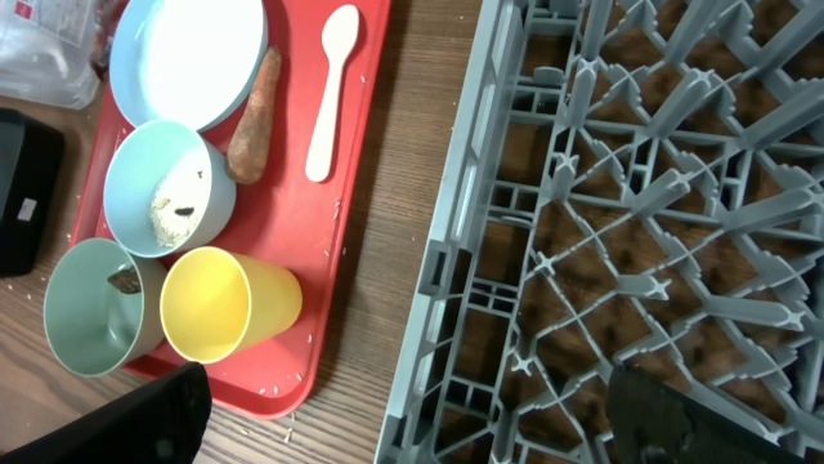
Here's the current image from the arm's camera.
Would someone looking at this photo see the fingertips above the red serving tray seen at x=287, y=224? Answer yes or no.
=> No
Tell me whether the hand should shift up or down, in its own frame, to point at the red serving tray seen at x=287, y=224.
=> Down
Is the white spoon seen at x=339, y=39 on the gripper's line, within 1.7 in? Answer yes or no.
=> No
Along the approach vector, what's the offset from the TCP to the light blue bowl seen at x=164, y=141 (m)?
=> 0.299 m
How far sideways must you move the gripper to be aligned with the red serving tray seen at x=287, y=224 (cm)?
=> Left: 10.6 cm
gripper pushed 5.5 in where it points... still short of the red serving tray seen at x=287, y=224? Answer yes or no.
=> Yes
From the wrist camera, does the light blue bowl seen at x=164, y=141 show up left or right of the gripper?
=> Left
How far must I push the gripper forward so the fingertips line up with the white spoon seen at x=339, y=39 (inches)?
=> 12.8 in
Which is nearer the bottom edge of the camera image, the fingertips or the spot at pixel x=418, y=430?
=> The spot at pixel x=418, y=430
